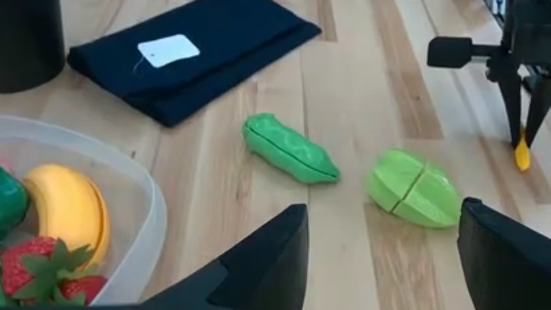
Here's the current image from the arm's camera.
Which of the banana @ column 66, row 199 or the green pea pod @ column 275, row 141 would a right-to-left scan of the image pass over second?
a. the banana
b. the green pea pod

a.

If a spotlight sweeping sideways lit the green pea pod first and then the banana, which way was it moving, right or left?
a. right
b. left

b.

